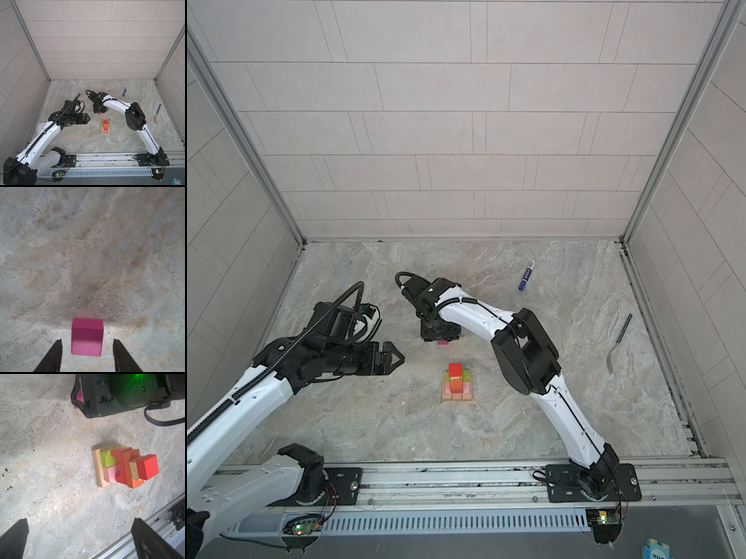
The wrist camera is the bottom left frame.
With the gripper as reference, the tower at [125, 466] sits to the right.
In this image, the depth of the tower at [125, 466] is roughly 22.6 cm.
